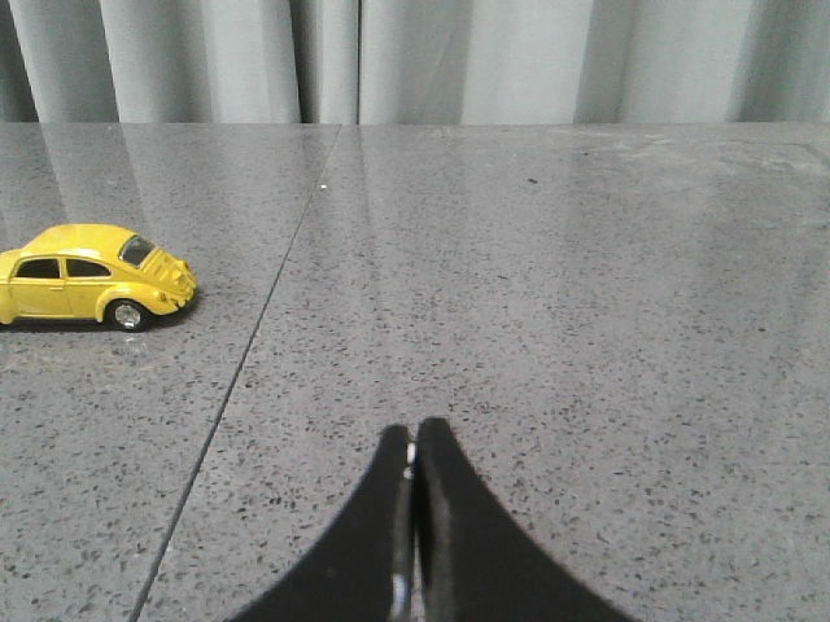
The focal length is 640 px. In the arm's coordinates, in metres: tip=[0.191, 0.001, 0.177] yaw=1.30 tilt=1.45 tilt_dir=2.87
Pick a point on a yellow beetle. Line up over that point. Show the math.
Yellow beetle: pixel (99, 272)
Where the gripper would land: below the picture
Offset right in the picture ~ -0.147 m
Offset up in the picture ~ 0.175 m
Picture right, in the arm's axes = (cos(yaw), sin(yaw)) = (cos(1.30), sin(1.30)) = (0.267, 0.964)
Picture up, in the arm's axes = (-sin(yaw), cos(yaw)) = (-0.964, 0.267)
Move = offset right * picture right + offset up * picture up = -0.147 * (0.267, 0.964) + 0.175 * (-0.964, 0.267) = (-0.208, -0.095) m
Target = tip + move = (0.191, 0.001) + (-0.208, -0.095) = (-0.017, -0.094) m
Distance to move = sqrt((-0.208)**2 + (-0.095)**2) = 0.229 m
Lined up before moving (within 0.02 m)? 0.229 >= 0.02, so no
